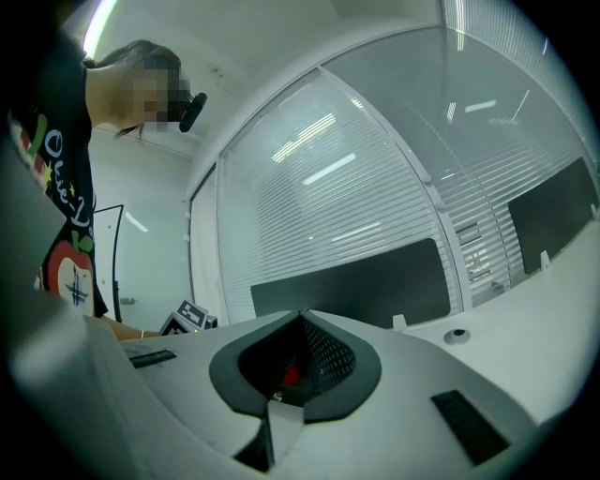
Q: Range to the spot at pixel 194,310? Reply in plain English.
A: Looking through the camera, the spot at pixel 194,310 is about 8.5 inches away.
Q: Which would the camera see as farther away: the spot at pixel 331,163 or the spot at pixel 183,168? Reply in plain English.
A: Of the pair the spot at pixel 331,163 and the spot at pixel 183,168, the one farther out is the spot at pixel 183,168.
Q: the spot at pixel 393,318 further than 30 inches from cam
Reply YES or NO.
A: NO
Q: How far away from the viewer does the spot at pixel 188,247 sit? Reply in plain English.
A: The distance from the camera to the spot at pixel 188,247 is 59.6 inches.
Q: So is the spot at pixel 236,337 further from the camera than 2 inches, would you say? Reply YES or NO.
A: YES
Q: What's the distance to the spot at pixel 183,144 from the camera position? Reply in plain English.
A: From the lens, the spot at pixel 183,144 is about 67.2 inches away.
